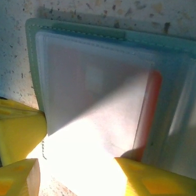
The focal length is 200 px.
left-right and up-down from the gripper axis to the card holder located at x=82, y=96:
Right 0.3 centimeters; up 2.9 centimeters
the red credit card located at x=148, y=114 height off gripper centerline, wrist view:
Up 3.3 centimeters
L/R offset from the fingertips to the red credit card located at x=148, y=114:
Right 2.6 centimeters
